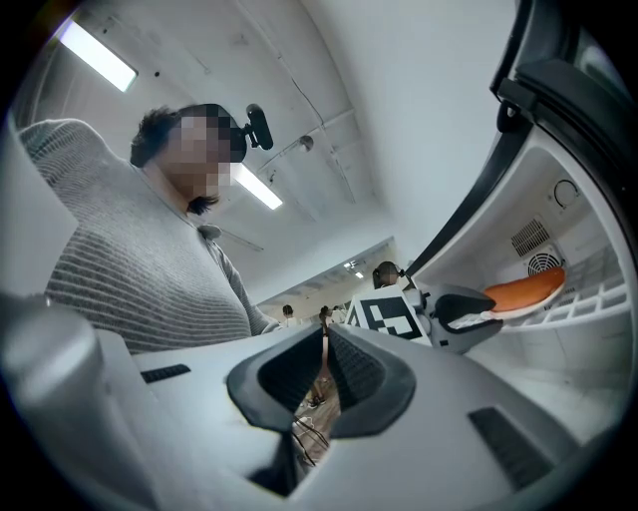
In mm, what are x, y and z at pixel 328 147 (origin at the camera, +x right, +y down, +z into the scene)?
(92, -1277, 1619)

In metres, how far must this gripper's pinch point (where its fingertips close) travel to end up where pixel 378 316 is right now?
0.069

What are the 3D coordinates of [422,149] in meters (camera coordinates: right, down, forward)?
(0.811, -0.823, 0.932)

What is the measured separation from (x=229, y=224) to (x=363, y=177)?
8.102 feet

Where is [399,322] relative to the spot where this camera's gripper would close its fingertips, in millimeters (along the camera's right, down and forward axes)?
(81, 14, 19)

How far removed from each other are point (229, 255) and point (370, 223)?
3.116m

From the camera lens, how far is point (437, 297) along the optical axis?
164 mm

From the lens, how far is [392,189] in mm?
1868

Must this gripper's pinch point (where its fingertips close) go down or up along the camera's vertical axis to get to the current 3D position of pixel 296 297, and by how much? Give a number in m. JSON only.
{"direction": "down", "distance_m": 1.359}

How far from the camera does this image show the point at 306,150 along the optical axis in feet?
4.751

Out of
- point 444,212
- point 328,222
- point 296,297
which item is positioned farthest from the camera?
point 296,297

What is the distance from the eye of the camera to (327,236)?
289.3cm

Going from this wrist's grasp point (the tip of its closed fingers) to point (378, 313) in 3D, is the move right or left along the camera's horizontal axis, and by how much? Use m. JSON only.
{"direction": "right", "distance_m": 0.063}

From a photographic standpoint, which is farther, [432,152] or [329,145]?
[329,145]

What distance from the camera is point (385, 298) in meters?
0.151

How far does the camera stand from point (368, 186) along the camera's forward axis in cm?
256.2

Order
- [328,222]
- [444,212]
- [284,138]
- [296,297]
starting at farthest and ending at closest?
1. [296,297]
2. [328,222]
3. [284,138]
4. [444,212]

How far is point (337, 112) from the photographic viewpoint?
1322 mm

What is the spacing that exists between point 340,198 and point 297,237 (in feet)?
3.837

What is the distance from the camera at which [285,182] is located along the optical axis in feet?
6.877

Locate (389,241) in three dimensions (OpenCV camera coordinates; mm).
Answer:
(1237, -199, 2584)

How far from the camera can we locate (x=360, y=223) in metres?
2.723

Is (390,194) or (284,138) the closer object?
(284,138)

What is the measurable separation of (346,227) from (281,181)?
4.635 ft

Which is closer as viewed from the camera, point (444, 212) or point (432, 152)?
point (432, 152)

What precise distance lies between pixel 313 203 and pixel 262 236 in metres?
1.264

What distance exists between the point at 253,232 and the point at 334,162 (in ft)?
6.453
